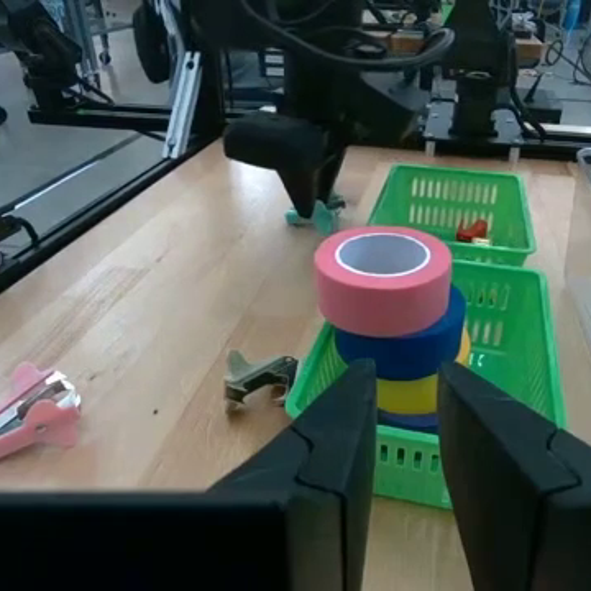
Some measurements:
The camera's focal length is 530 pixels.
In the camera's image, would moving the pink stapler straight to the right head it toward the tape?
1) no
2) yes
Answer: 2
Scanning the photo bottom row first and moving up, which gets encountered later, the tape or the pink stapler?
1) the tape
2) the pink stapler
Answer: 1
On the horizontal interval spanning the centers of the pink stapler and the tape, which end, right or left, is the tape at?
1) right
2) left
Answer: 1
Starting a slow downward pan at the top of the picture, which would a viewer see before the other: the pink stapler or the tape?
1) the tape
2) the pink stapler
Answer: 1
